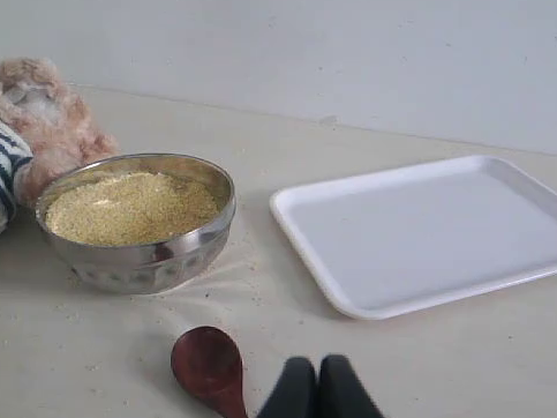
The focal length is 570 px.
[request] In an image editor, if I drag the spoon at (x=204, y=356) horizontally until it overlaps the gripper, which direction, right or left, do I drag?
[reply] Right
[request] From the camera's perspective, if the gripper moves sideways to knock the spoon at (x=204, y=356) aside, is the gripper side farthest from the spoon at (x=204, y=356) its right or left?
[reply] Right
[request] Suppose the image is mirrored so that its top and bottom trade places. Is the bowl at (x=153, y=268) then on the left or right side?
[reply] Left
